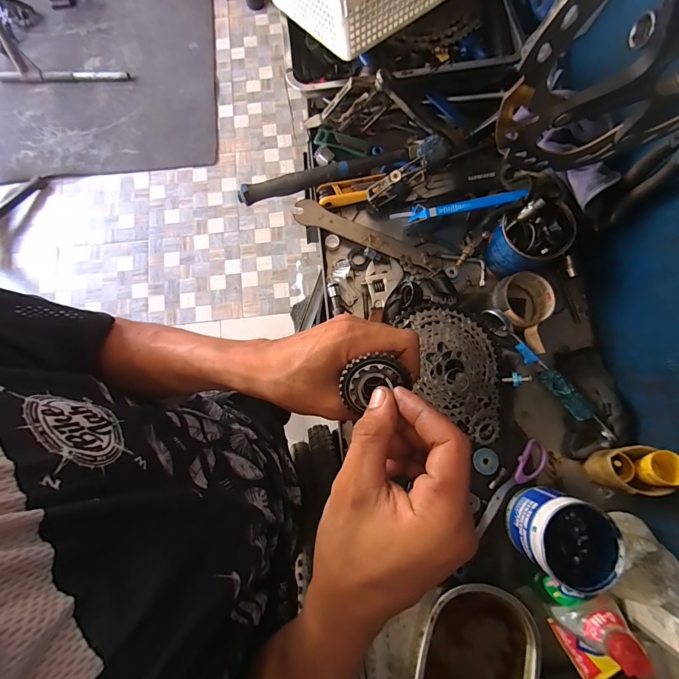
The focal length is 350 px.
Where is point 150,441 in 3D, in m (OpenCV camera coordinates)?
(-0.154, 0.083, 0.287)

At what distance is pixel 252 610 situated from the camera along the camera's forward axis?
325mm

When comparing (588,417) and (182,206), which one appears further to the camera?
(182,206)

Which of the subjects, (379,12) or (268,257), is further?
(268,257)

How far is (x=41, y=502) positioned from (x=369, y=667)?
1.693 ft

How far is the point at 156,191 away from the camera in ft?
5.154

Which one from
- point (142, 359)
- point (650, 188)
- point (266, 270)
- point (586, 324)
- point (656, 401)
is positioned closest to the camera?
point (142, 359)

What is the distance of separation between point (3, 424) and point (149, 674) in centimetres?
15.3

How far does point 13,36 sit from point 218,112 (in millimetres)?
1109

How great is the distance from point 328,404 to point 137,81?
212.7cm

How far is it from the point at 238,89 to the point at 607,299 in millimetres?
1817

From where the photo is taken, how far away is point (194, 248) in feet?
4.999

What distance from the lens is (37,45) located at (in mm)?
1714

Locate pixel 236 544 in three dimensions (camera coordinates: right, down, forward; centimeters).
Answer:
(-8.8, 17.6, 30.3)

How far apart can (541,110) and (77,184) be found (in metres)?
1.985

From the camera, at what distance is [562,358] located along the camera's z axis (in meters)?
0.554

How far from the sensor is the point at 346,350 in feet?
0.797

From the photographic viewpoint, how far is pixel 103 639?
0.570 ft

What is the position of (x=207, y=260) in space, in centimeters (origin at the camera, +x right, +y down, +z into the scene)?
(-56.4, -33.7, 151.0)

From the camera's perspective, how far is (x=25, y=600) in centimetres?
16.2

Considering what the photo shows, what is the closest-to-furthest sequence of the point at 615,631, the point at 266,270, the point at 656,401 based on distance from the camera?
the point at 615,631, the point at 656,401, the point at 266,270

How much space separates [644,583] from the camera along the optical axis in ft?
1.455

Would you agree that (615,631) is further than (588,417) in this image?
No
